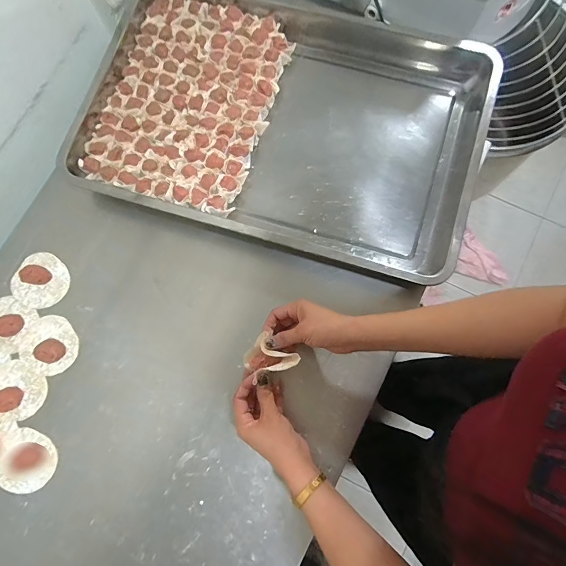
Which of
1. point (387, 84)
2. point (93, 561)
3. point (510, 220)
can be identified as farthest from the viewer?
point (510, 220)

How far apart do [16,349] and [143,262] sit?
0.715 feet

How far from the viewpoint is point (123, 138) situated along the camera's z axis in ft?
1.865

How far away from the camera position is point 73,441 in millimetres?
494

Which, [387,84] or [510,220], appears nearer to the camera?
[387,84]

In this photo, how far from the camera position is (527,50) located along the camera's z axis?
66.3 centimetres

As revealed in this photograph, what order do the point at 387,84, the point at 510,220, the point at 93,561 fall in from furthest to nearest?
1. the point at 510,220
2. the point at 387,84
3. the point at 93,561

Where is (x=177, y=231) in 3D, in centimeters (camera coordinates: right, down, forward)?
(-15.9, -7.6, 55.9)

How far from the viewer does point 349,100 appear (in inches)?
24.21

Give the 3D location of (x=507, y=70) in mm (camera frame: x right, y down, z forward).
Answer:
(410, -384, 677)

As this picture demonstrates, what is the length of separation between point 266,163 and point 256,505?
1.626 feet

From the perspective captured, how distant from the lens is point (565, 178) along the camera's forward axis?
1.331 metres

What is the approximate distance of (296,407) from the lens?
0.496 meters

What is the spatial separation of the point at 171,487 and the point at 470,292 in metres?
1.202

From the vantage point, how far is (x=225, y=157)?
55.8cm

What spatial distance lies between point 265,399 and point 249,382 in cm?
3.5

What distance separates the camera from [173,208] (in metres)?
0.519

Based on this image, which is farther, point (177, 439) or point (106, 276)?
point (106, 276)

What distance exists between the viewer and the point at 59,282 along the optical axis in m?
0.548

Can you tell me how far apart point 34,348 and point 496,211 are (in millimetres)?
1466

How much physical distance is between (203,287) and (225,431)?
211 millimetres

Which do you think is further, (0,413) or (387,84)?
(387,84)

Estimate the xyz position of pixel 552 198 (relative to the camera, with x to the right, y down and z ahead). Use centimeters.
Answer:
(100.1, -30.8, 133.4)
